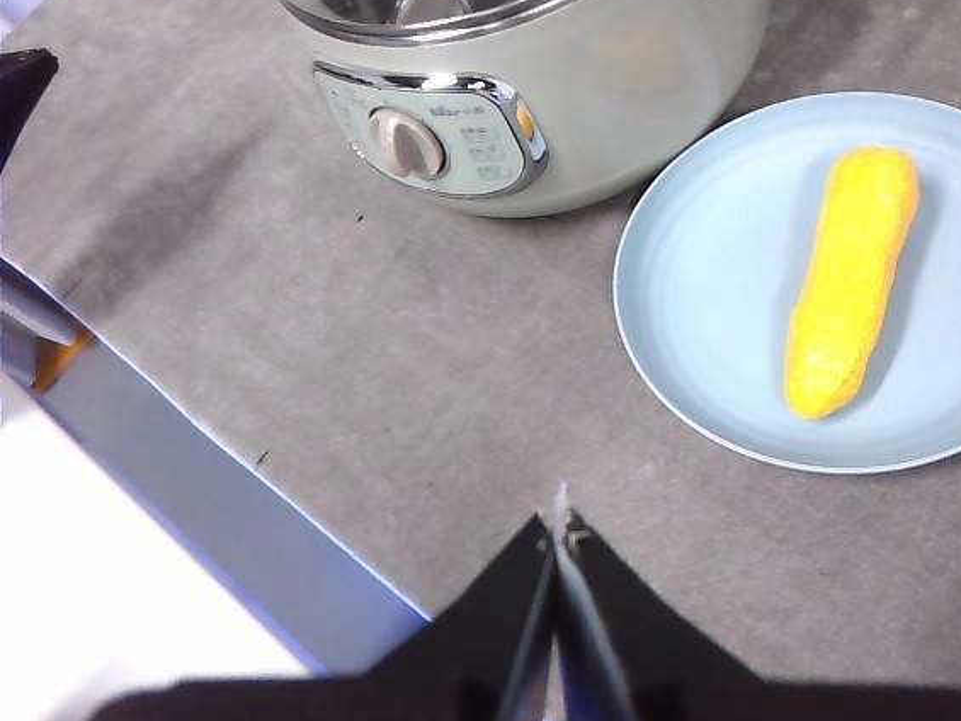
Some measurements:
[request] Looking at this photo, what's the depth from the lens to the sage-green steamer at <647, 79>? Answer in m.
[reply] 0.346 m
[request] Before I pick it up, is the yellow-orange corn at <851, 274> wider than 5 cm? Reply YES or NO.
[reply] NO
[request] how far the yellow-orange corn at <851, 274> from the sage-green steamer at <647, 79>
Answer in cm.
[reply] 12.6 cm
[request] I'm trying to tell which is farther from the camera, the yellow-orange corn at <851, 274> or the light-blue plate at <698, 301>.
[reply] the light-blue plate
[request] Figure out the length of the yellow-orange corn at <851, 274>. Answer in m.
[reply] 0.129 m
